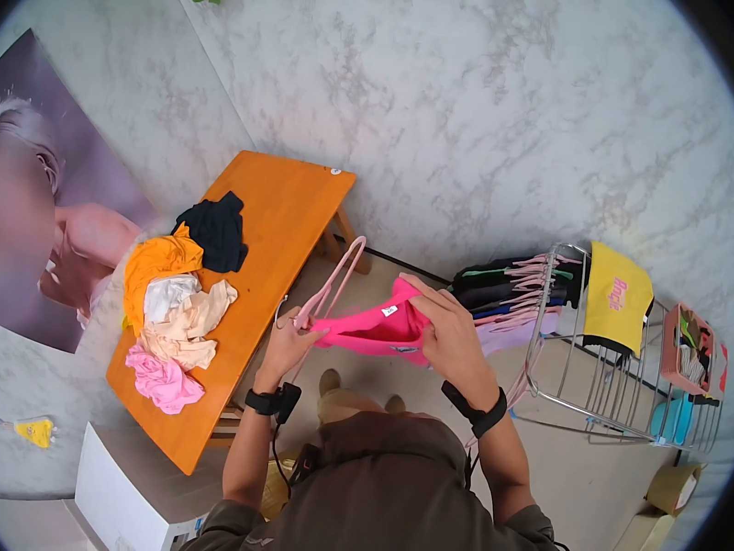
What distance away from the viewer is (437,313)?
0.983 feet

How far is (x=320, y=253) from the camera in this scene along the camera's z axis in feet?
4.734

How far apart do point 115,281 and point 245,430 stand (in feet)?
2.671

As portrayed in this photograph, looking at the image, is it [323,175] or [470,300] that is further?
[323,175]

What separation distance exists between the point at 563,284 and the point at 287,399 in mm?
894

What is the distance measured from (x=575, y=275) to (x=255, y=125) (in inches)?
54.19

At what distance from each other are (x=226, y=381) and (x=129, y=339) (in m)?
0.487

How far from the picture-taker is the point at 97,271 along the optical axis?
2.010 ft

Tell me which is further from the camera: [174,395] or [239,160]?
[239,160]

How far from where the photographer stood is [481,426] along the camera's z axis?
0.279m

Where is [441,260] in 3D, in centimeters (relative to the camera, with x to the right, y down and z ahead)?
(37.2, -7.3, 137.5)

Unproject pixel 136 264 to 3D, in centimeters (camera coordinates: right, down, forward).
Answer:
(-79.3, -4.6, 73.9)

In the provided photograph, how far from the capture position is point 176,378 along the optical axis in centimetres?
64.6

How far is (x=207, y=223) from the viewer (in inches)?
35.10

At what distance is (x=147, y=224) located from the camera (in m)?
0.780

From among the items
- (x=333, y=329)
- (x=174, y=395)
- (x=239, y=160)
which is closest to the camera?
(x=333, y=329)

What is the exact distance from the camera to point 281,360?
0.395 m

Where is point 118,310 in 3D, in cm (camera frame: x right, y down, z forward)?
(-90.7, 12.2, 73.2)

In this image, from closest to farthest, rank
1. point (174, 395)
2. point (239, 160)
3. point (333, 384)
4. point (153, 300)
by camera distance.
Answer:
point (174, 395) → point (153, 300) → point (239, 160) → point (333, 384)

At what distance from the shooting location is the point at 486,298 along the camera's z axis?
2.514 feet

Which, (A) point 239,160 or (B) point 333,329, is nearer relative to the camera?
(B) point 333,329

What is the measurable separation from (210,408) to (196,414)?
6.1 cm

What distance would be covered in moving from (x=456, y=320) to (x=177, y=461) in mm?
907
